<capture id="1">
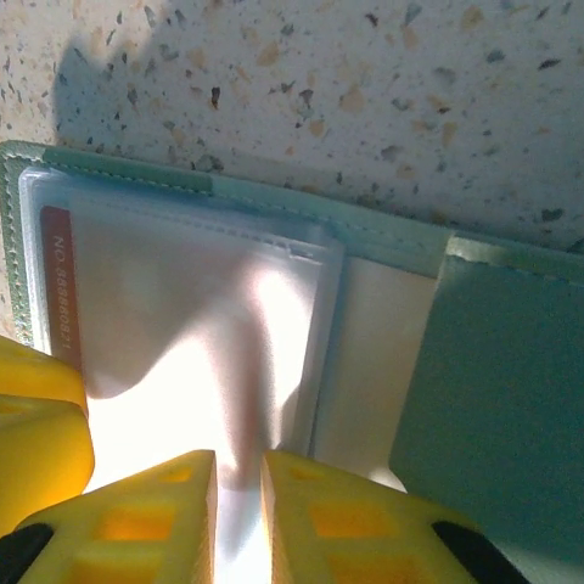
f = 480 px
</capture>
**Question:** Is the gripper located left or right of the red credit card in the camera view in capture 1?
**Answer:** Right.

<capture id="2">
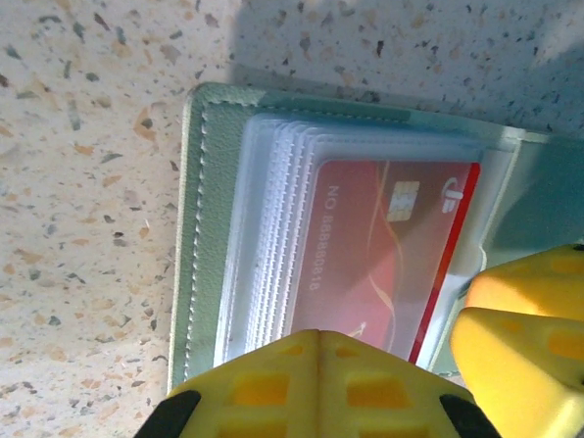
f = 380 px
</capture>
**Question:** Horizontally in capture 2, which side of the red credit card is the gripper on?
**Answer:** Left.

